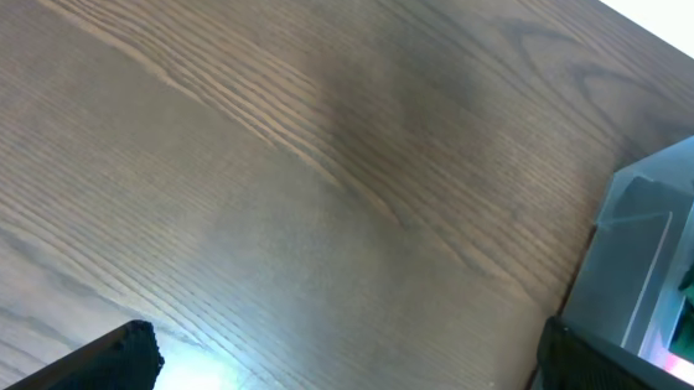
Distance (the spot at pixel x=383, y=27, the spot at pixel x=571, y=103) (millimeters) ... 218
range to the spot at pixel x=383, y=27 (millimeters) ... 419
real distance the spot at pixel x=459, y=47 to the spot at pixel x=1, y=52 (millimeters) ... 442
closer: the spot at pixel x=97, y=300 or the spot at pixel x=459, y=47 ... spot at pixel x=97, y=300
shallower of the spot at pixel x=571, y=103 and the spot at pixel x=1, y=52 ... spot at pixel x=1, y=52
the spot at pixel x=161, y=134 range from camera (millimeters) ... 367
